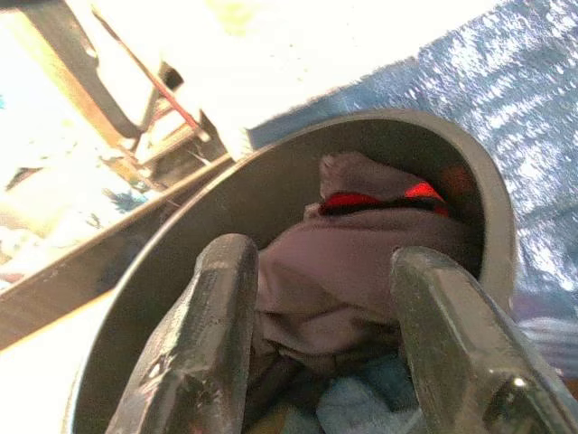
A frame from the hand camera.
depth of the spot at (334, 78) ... 296 millimeters
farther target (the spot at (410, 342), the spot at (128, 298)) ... The spot at (128, 298)
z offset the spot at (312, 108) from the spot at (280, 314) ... 63 millimeters
